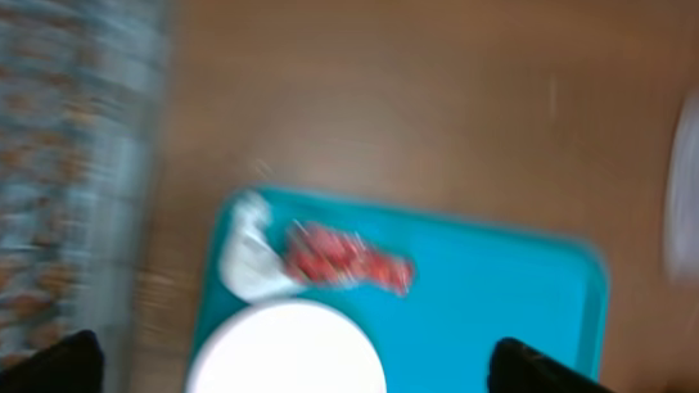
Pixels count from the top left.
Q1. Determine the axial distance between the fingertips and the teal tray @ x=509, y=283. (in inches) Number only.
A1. 11.6

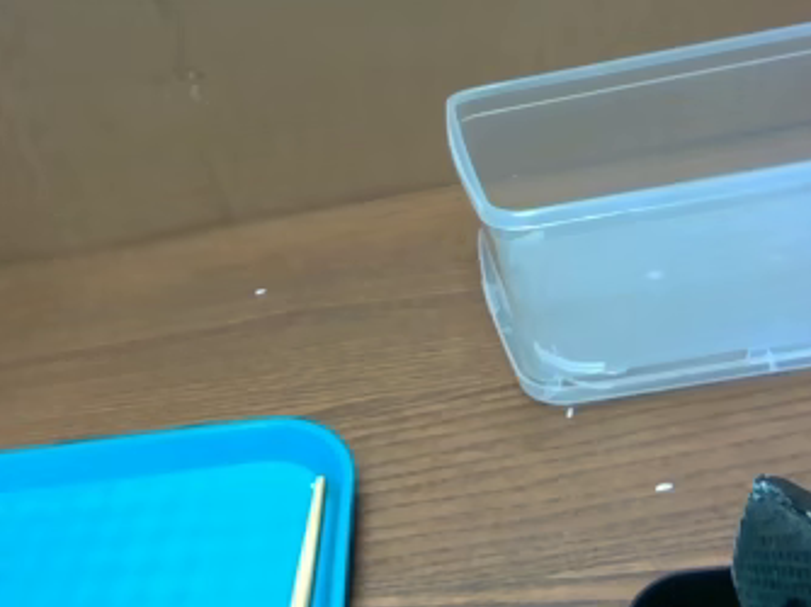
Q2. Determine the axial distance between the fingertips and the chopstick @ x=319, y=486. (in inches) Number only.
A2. 7.7

